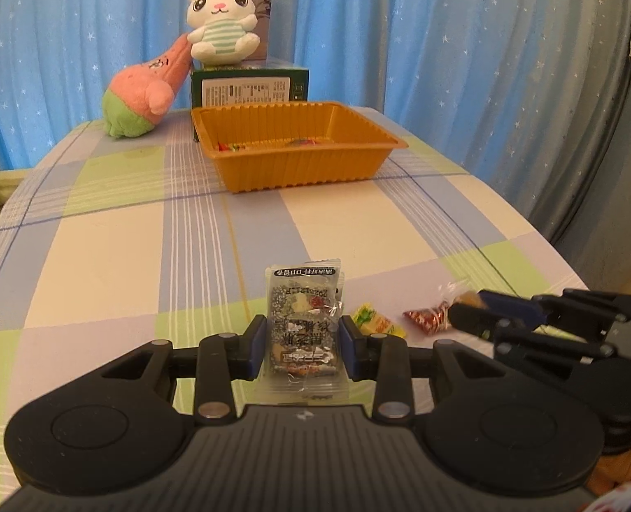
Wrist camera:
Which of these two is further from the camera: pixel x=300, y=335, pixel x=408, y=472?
pixel x=300, y=335
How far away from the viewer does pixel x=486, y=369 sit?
3.0 in
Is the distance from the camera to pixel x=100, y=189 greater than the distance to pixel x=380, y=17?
no
